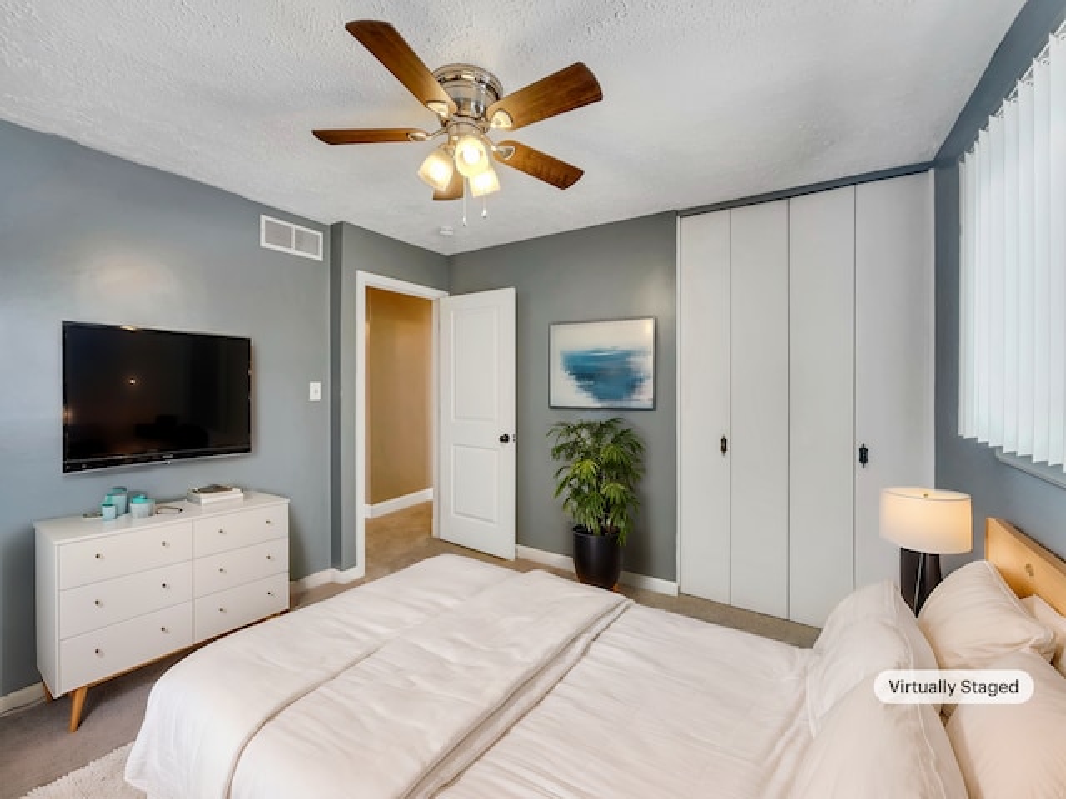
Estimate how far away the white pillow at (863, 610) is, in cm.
138.1
